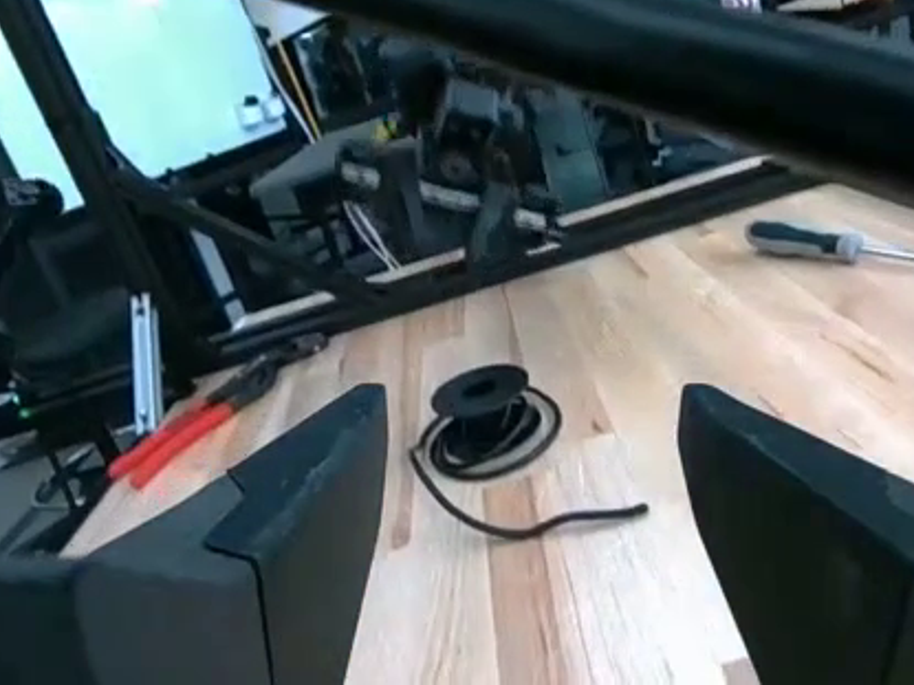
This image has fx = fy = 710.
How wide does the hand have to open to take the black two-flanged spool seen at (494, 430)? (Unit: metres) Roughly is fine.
0.09 metres.
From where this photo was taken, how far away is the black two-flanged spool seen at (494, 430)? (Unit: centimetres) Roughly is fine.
45 centimetres.
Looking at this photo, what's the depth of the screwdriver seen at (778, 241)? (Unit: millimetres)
595 millimetres.
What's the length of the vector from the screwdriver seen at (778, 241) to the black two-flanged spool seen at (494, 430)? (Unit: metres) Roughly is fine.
0.31 metres.
